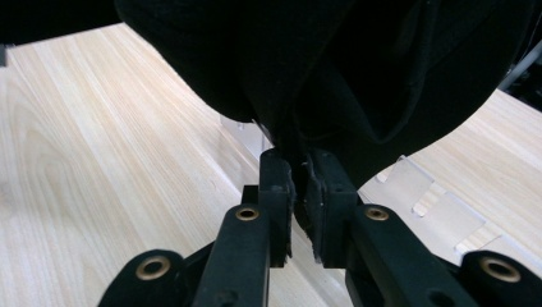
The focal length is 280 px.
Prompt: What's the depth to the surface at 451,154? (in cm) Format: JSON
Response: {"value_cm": 31.8}

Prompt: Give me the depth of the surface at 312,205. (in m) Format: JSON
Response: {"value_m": 0.087}

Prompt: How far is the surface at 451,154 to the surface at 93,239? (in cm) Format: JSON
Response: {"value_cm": 36.7}

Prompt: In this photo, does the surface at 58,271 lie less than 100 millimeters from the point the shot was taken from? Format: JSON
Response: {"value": false}

